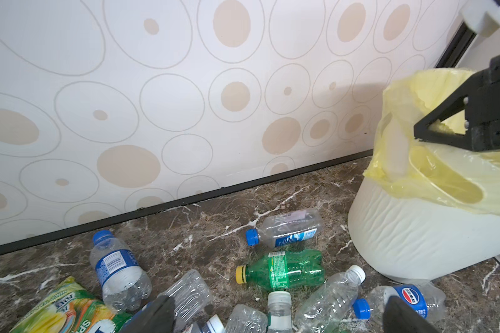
If this photo were flipped top-to-bottom, would the green bottle located at (282, 271) appear to the left or right of the packet located at (54, 319)?
Answer: Right.
Cutting the print down the middle and keeping only the right piece, would you still have most of the packet located at (54, 319)?
Answer: No.
